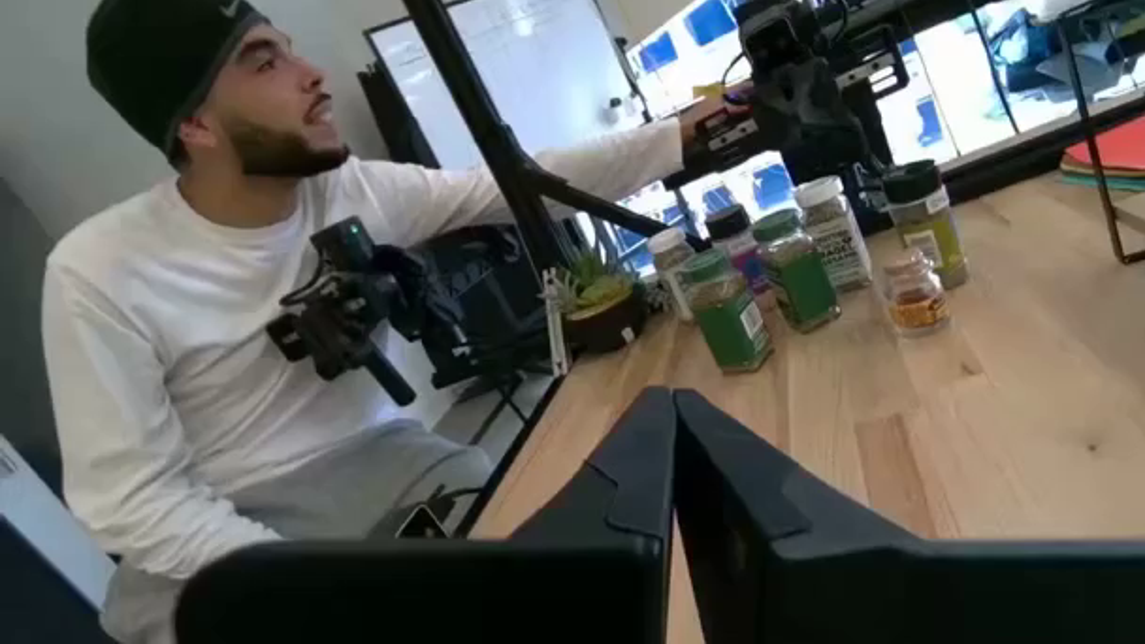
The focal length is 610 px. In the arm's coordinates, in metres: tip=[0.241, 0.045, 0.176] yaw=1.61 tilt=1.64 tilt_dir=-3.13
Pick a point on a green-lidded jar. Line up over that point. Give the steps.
Green-lidded jar: at (725, 311)
Where the gripper would land: below the image
Gap right in the image: about 0.034 m
Gap up in the image: about 0.397 m
Image right, in the arm's axes = (cos(yaw), sin(yaw)) = (cos(1.61), sin(1.61)) = (-0.039, 0.999)
Image up, in the arm's axes = (-sin(yaw), cos(yaw)) = (-0.999, -0.039)
Move = gap right * image right + gap up * image up = 0.034 * (-0.039, 0.999) + 0.397 * (-0.999, -0.039) = (-0.398, 0.018) m
Goal = tip + move = (0.241, 0.045) + (-0.398, 0.018) = (-0.157, 0.063) m
Length of the move = sqrt((-0.398)^2 + 0.018^2) = 0.398 m
Lined up before the move (within 0.02 m)? 0.398 >= 0.02, so no
